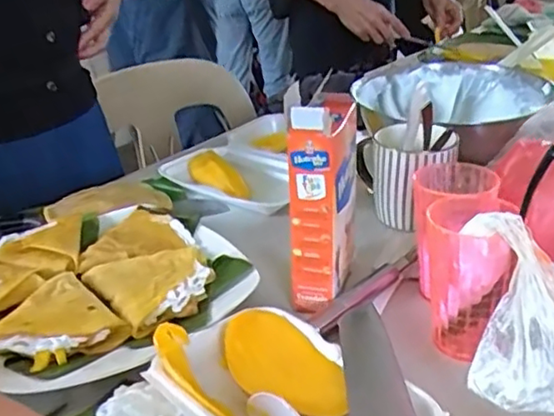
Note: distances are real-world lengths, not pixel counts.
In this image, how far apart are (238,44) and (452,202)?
235.0 centimetres

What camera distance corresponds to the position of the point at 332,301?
50.1 centimetres

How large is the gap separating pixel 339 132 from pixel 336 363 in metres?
0.167

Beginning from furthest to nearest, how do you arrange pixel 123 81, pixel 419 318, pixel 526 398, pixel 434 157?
1. pixel 123 81
2. pixel 434 157
3. pixel 419 318
4. pixel 526 398

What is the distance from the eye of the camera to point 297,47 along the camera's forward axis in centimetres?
141.5

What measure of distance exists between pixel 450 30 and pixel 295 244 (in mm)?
1006

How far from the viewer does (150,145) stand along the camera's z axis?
128.6 centimetres

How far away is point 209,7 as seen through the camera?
1.747 metres

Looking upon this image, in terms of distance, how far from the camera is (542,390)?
1.150 ft

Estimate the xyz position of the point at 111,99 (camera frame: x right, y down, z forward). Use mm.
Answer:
(-300, -197, 1165)

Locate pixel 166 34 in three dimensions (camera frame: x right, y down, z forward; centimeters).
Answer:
(-30.4, -47.7, 175.4)

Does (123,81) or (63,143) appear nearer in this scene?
(63,143)

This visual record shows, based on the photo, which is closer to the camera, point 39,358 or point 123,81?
point 39,358

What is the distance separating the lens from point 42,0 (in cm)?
76.4

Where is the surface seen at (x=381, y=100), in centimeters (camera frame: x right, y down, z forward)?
(14.2, -14.6, 84.9)

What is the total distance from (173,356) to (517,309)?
229mm

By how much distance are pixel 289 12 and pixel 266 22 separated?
1324 millimetres

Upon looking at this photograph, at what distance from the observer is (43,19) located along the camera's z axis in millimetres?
801

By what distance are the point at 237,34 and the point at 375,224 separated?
6.919ft

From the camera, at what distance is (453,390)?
1.410 feet

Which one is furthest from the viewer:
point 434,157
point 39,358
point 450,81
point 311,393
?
point 450,81

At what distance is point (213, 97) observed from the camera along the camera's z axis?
4.235 ft

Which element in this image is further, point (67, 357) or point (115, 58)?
point (115, 58)
